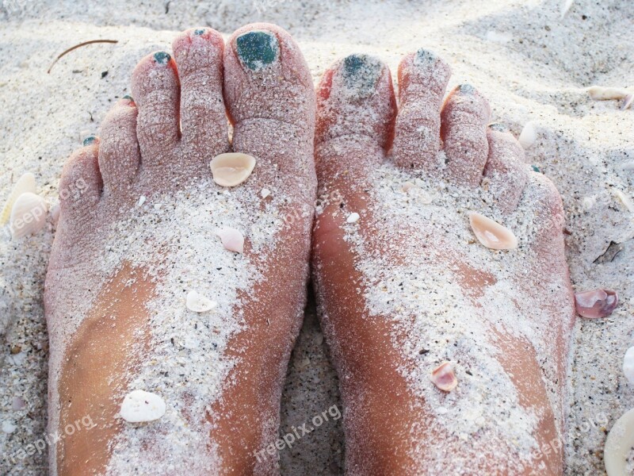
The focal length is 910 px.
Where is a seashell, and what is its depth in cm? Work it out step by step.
Pixel: (491, 232)
Opposite edges: (469, 218), (515, 247)
Size in the image = sqrt((515 - 469)^2 + (247 - 218)^2) = 54 px
Actual size: about 1.8 cm
Depth = focal length * actual size / size in the image = 910 * 1.8 / 54 = 30.3 cm
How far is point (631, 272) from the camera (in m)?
0.294
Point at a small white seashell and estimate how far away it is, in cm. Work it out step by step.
Pixel: (28, 215)
Opposite edges: (15, 238), (39, 195)
Size in the image = sqrt((39 - 15)^2 + (238 - 195)^2) = 49 px
Actual size: about 1.6 cm
Depth = focal length * actual size / size in the image = 910 * 1.6 / 49 = 29.7 cm
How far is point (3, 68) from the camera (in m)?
0.380
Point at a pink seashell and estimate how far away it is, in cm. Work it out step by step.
Pixel: (596, 303)
Opposite edges: (574, 305), (618, 300)
Size in the image = sqrt((618 - 574)^2 + (305 - 300)^2) = 44 px
Actual size: about 1.4 cm
Depth = focal length * actual size / size in the image = 910 * 1.4 / 44 = 29.0 cm
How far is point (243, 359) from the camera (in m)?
0.266
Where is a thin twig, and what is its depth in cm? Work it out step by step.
Pixel: (76, 47)
Opposite edges: (46, 71), (117, 40)
Size in the image = sqrt((117 - 46)^2 + (71 - 40)^2) = 77 px
Actual size: about 3.2 cm
Depth = focal length * actual size / size in the image = 910 * 3.2 / 77 = 37.8 cm
